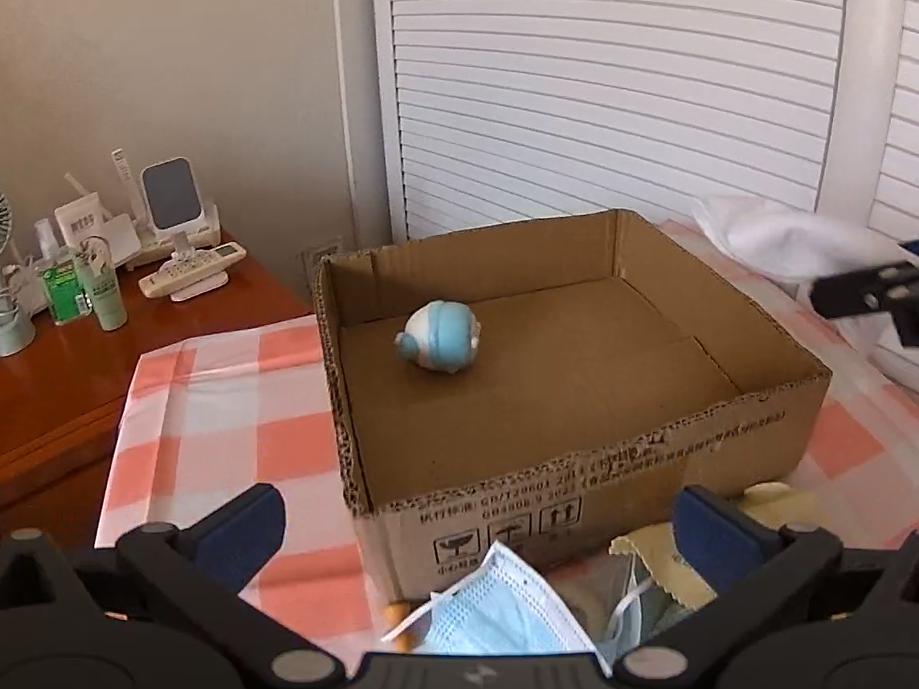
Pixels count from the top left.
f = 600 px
Which of the image's two halves, left or right, should you print if you want the part of the cardboard box at x=626, y=376 in the print? Return JSON.
Answer:
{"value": "right"}
Turn the image upside down: which of the blue-and-white plush toy at x=443, y=332 or the blue face mask at x=501, y=611 would now appear higher? Return JSON.
Answer:
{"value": "the blue face mask"}
Would turning the camera right swing it away from or toward the cardboard box at x=626, y=376? Return JSON.
Answer:
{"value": "toward"}
